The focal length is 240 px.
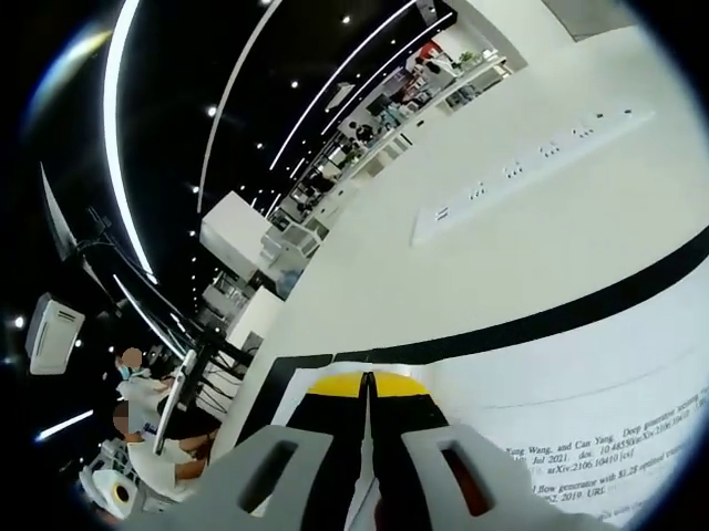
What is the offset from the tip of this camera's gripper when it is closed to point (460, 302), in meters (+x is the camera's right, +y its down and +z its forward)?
(0.053, -0.043, 0.005)

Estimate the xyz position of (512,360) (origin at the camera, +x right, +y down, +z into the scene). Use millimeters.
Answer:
(55, 33, 69)

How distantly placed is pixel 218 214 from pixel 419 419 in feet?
16.31

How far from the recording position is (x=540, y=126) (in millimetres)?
161

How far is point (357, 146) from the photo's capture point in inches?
184.86

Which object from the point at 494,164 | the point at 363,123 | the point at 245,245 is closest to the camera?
the point at 494,164

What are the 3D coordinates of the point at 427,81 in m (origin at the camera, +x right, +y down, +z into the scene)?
(1.126, -3.366, 3.026)

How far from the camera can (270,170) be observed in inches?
192.89

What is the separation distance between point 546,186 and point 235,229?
4.71 m

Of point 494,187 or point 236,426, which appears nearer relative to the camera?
point 494,187

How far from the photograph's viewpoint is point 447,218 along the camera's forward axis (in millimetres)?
207

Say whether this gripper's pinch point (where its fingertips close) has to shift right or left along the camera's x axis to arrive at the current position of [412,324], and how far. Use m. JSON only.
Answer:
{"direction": "right", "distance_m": 0.029}

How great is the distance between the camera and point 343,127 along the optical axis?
471.4cm

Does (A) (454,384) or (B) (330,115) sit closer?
(A) (454,384)

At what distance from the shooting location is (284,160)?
4881 millimetres

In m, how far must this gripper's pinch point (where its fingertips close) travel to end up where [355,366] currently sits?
0.04

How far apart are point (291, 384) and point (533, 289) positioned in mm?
242

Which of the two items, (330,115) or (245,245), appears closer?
(245,245)

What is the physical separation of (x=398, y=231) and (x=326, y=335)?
5.89 inches

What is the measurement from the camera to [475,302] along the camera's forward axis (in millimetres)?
120

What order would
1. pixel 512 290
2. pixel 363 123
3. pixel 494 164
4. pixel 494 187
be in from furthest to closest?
pixel 363 123 > pixel 494 164 > pixel 494 187 > pixel 512 290

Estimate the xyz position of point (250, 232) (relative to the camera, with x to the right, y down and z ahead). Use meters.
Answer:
(-2.171, -0.732, 4.111)

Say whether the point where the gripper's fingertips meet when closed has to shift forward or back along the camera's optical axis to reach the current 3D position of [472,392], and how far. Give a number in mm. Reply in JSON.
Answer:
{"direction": "back", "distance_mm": 51}

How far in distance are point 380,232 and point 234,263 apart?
4.63 m

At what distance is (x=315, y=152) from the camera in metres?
5.00

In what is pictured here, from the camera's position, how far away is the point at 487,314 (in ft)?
0.35

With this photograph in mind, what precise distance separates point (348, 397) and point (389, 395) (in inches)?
0.62
